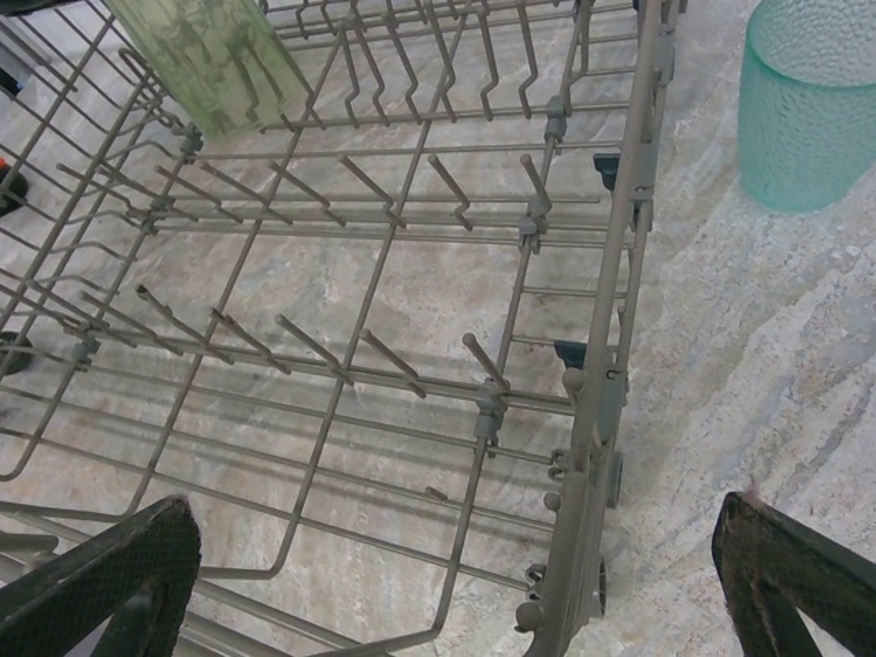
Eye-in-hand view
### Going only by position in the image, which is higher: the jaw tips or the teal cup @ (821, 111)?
In the image, the teal cup @ (821, 111) appears higher than the jaw tips.

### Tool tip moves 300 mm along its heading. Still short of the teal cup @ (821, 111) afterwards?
No

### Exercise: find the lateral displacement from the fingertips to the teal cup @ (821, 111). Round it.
Close to 15 cm to the right.

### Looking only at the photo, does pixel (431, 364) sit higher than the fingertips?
Yes.

